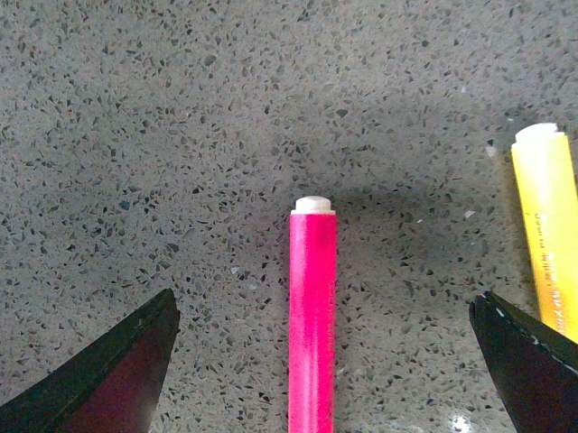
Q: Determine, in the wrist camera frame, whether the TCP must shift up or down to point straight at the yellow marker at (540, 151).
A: Up
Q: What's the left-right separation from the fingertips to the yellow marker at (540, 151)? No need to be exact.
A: Right: 7 centimetres
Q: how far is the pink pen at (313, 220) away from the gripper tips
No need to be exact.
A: 3 centimetres
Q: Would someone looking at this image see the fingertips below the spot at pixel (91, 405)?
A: No
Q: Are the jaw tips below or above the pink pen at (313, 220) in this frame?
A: Below
